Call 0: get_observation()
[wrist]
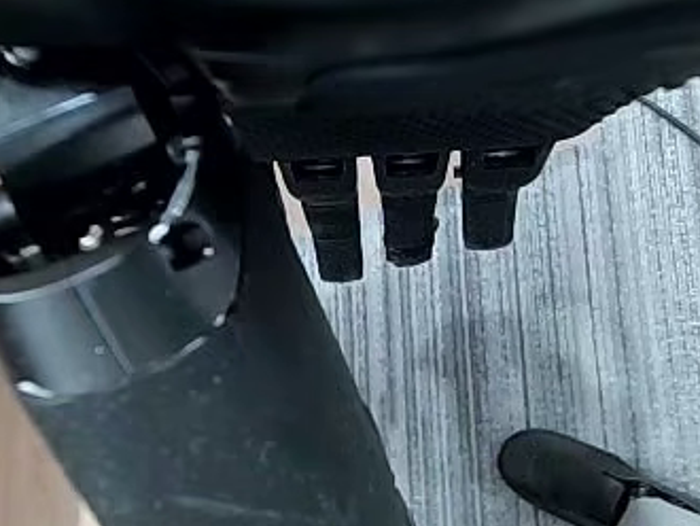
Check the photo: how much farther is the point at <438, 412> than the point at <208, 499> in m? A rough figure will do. 0.54 m behind.
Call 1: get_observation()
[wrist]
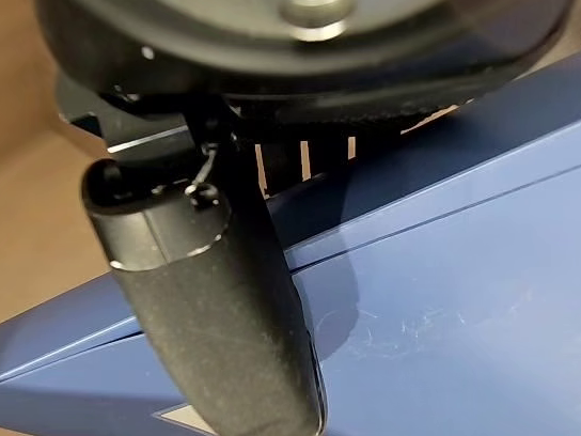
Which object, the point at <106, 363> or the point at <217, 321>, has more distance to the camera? My answer is the point at <106, 363>.
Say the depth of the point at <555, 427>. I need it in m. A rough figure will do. About 0.13 m from the camera.
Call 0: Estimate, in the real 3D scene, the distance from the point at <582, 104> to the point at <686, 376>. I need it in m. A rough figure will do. roughly 0.57 m
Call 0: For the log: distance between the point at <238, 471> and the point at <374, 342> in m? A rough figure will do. That's roughly 0.59 m.
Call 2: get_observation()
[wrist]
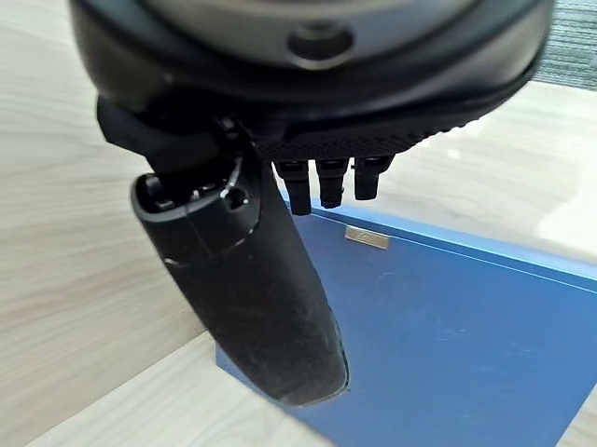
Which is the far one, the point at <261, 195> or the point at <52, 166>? The point at <52, 166> is the more distant one.
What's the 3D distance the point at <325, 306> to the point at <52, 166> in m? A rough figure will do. Around 0.23 m.
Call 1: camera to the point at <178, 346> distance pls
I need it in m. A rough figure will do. 0.06 m, roughly.
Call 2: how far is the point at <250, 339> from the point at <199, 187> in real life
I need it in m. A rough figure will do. approx 0.04 m
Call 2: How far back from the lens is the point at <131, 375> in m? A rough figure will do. Somewhere near 0.32 m.
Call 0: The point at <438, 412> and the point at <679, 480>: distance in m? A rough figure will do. My estimate is 0.21 m.
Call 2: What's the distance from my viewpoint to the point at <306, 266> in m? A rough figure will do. It's about 0.08 m away.
